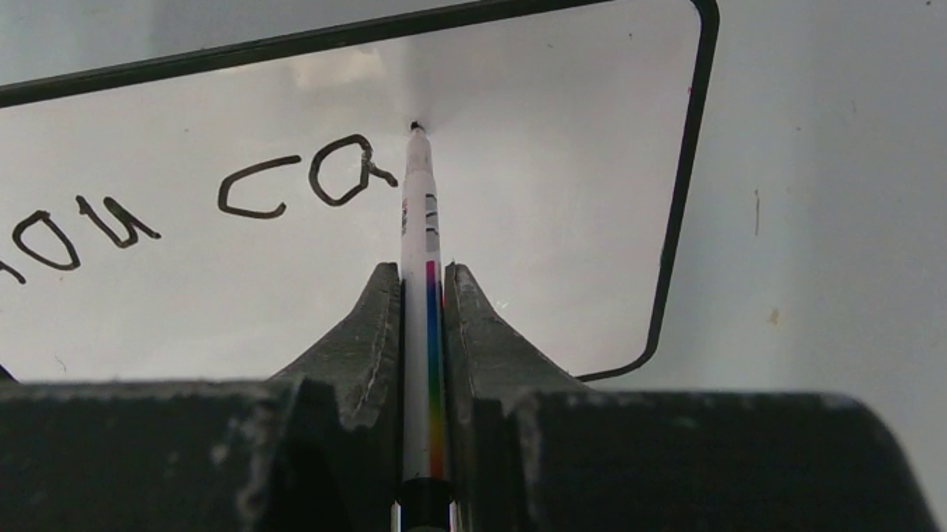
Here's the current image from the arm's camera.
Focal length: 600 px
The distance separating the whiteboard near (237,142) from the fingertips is 84 millimetres.
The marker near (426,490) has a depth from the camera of 86 millimetres.
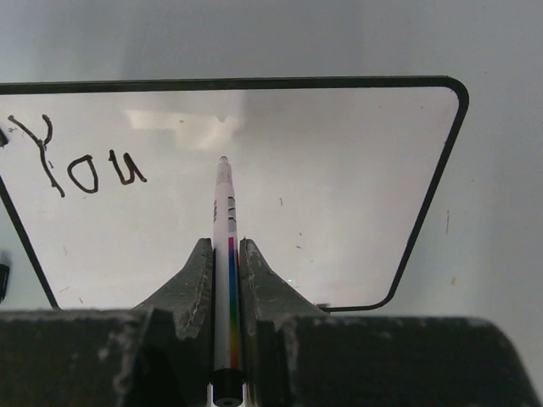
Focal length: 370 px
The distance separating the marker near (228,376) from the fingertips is 69 millimetres.
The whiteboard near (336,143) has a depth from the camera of 225 millimetres.
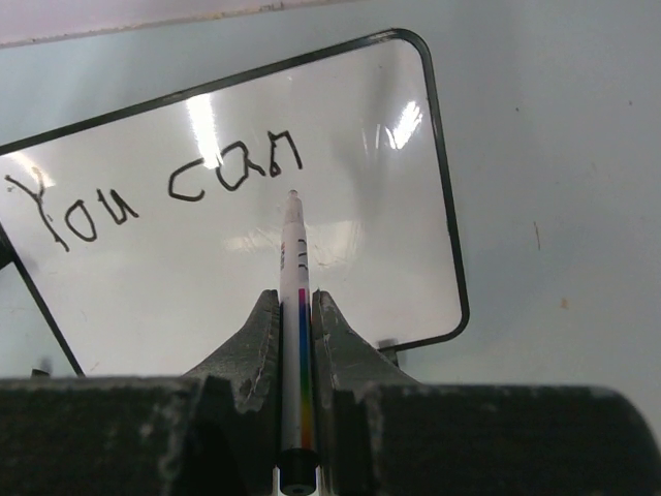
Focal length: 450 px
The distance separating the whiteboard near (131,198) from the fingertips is 180 millimetres.
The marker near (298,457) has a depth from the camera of 86 millimetres.
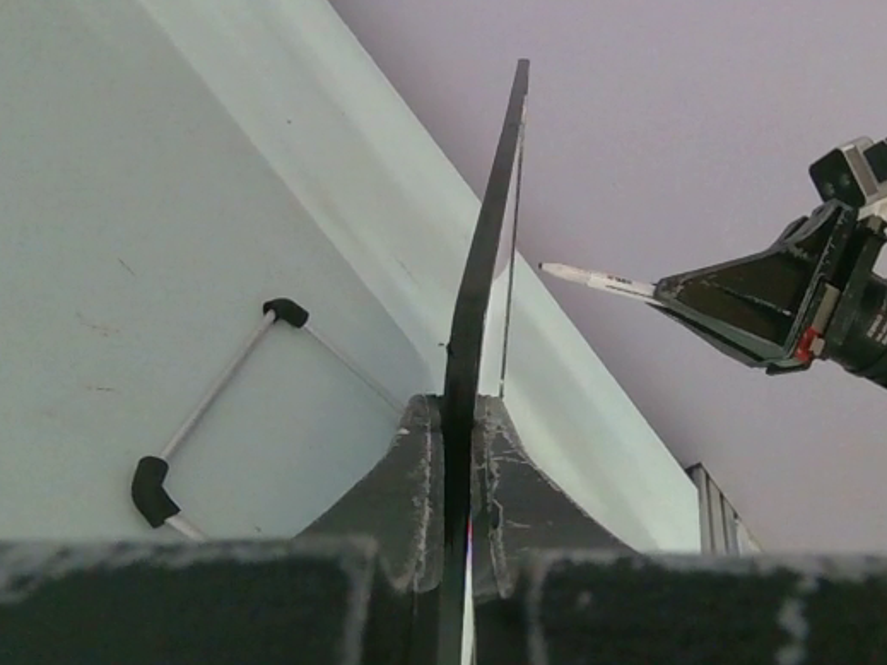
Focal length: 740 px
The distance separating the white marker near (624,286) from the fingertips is 314 millimetres.
